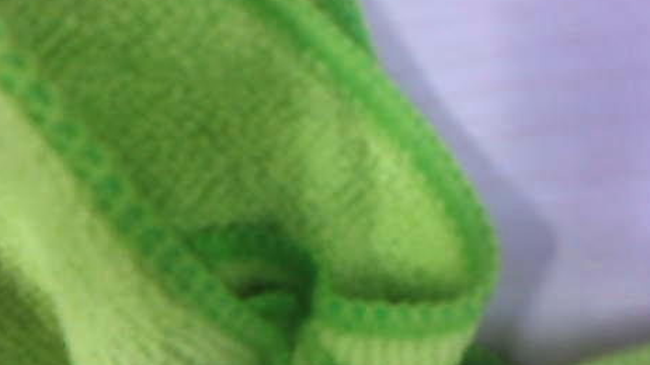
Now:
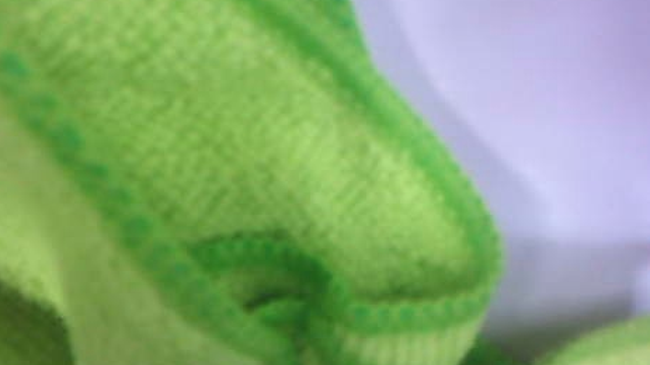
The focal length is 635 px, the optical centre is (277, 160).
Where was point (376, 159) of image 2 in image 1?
moved
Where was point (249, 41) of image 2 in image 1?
moved
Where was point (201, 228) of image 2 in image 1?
moved
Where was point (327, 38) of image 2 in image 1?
moved
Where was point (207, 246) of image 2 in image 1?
moved
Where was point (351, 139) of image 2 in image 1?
moved
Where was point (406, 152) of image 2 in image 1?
moved
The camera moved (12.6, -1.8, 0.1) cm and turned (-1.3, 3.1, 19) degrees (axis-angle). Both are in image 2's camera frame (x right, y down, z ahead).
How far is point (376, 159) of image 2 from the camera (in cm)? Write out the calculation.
Match in image 1: it moved, so can't triangulate
Depth by eye ≈ 10.2 cm
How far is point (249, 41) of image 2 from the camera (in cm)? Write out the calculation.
Match in image 1: it moved, so can't triangulate
Depth by eye ≈ 9.3 cm
